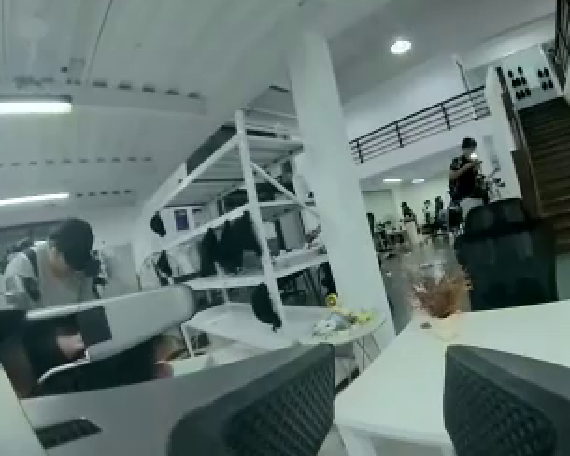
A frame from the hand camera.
distance the spot at pixel (167, 19) and the spot at pixel (514, 0)
Answer in m. Leave out the unit.
6.4

Depth reading at the spot at pixel (443, 45)? Answer in m. Leave out the unit.
4.8

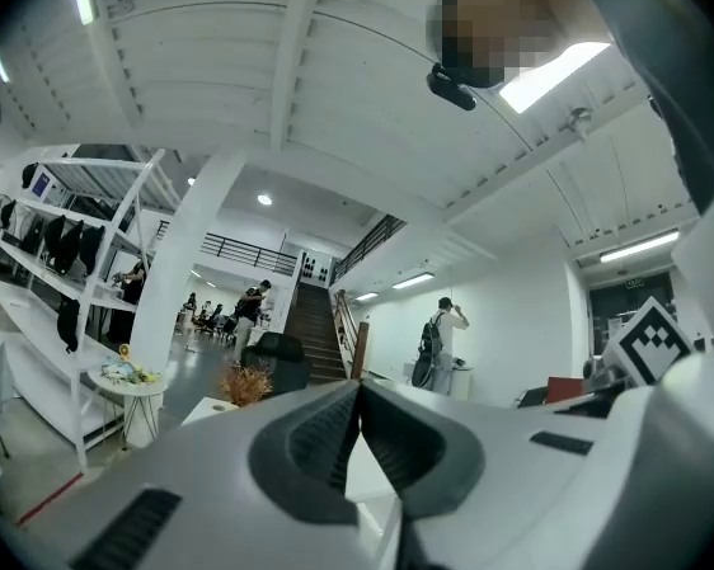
distance the spot at pixel (375, 130) and the spot at pixel (357, 139)
Answer in m. Leave out the unit.
0.2

Depth reading at the spot at pixel (484, 271)? Answer in m. Leave out the unit.
2.7

